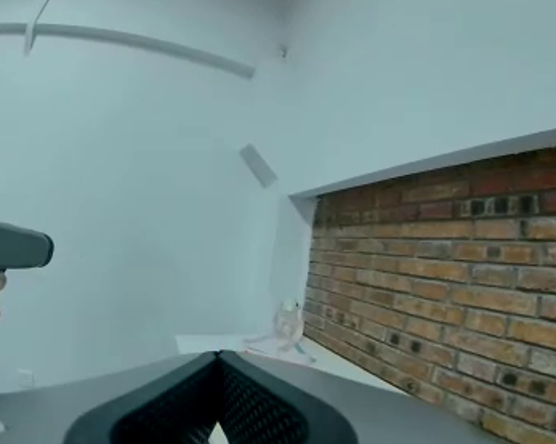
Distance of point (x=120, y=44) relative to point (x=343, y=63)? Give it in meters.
1.128 meters

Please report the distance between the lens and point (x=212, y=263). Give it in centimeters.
114.8 centimeters

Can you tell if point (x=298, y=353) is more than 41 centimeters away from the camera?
yes

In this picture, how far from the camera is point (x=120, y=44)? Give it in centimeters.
95.9 centimeters

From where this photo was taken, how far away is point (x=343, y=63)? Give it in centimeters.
93.8 centimeters

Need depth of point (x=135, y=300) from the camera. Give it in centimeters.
94.2 centimeters

